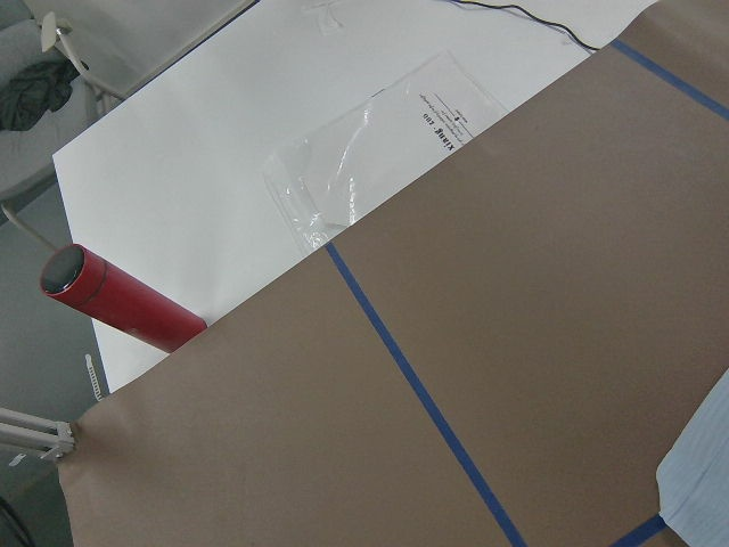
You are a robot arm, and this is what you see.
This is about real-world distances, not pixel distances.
### What's the distance between the spot at column 541, row 503 and the spot at column 115, row 472? Roughly is fine.
Around 45 cm.

### How far into the scene is the spot at column 541, row 503, counting from the camera? Roughly is fine.
Close to 43 cm.

### Where along the depth axis is the spot at column 600, row 365, counting from the camera? Roughly is fine.
The depth is 46 cm.

### depth of the spot at column 115, row 472
Roughly is fine.
Around 58 cm.

### Can you tell me whether the spot at column 278, row 19 or the spot at column 567, row 448 is closer to the camera?
The spot at column 567, row 448, it seems.

